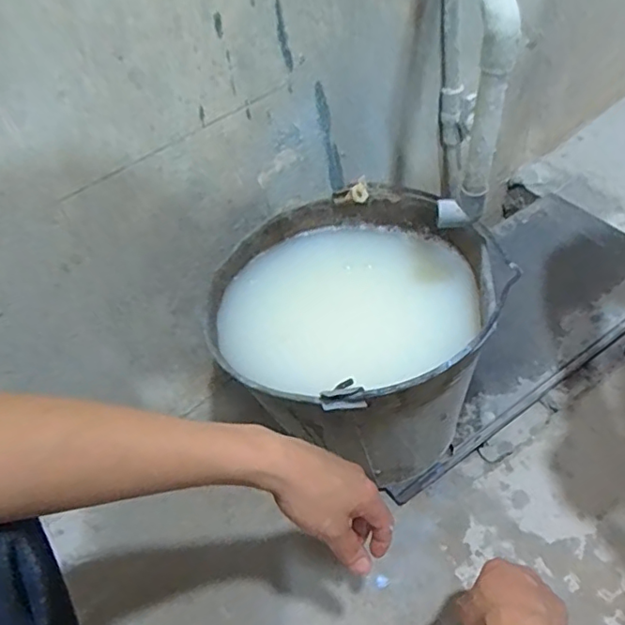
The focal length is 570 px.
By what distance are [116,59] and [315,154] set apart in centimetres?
28.1

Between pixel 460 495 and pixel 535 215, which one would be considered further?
pixel 535 215

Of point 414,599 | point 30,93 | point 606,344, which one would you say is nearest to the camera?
point 30,93

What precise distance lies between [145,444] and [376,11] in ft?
2.049

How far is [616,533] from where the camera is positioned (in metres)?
0.639

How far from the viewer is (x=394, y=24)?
2.597ft

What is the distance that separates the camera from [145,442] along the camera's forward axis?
37.2 cm

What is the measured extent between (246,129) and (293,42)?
10.8 cm

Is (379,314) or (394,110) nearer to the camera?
(379,314)

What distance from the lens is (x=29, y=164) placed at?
592mm

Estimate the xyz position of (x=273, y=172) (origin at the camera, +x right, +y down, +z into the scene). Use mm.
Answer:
(-44, -170, 775)

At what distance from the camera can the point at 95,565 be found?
28.67 inches

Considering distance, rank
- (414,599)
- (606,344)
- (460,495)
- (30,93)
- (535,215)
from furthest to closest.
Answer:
(535,215), (606,344), (460,495), (414,599), (30,93)

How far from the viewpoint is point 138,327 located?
75.1cm

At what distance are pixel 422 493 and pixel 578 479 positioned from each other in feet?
0.676

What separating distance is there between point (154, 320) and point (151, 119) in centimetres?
23.8

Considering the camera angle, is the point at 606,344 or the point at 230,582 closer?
the point at 230,582

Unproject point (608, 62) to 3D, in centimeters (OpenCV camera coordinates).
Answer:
(61.3, -50.4, 121.0)

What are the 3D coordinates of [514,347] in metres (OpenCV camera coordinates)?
(0.304, 0.055, 0.832)

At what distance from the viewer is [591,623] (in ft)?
1.894

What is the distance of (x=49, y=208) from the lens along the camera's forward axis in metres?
0.619

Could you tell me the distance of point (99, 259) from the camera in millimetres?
680

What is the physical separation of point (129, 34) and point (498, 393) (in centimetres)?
59.5
